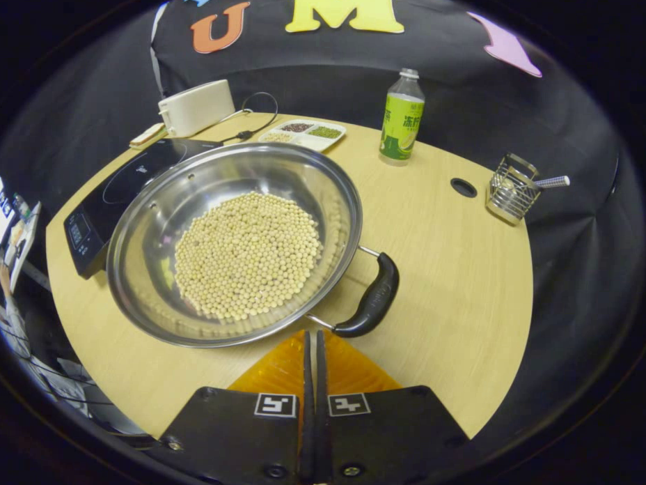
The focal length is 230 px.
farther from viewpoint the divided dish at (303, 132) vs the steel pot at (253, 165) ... divided dish
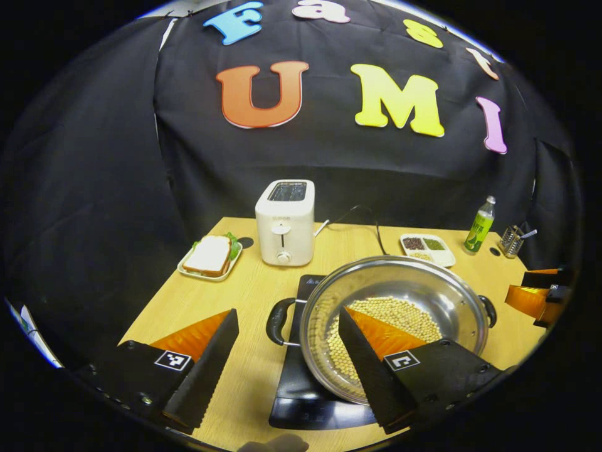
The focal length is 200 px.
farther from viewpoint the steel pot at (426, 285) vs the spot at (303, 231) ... spot at (303, 231)
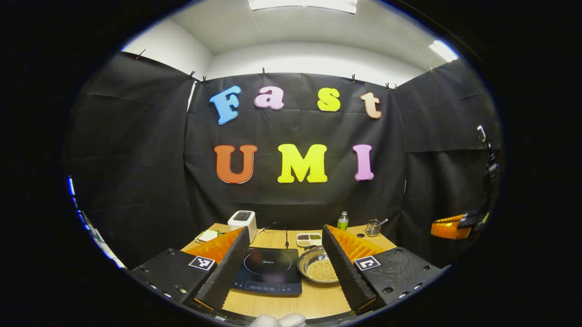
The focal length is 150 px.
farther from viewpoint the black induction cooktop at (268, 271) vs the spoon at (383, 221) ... spoon
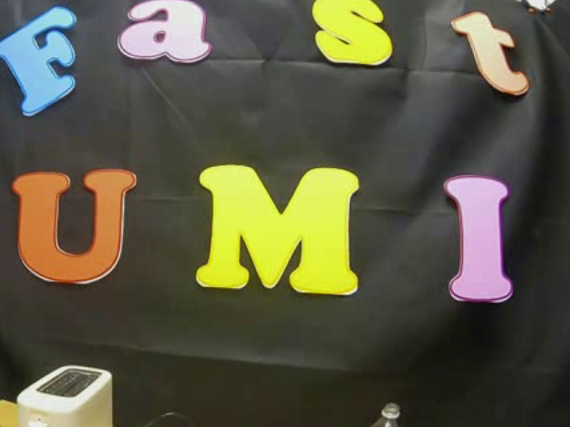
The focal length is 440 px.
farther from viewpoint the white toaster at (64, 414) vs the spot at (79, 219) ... spot at (79, 219)
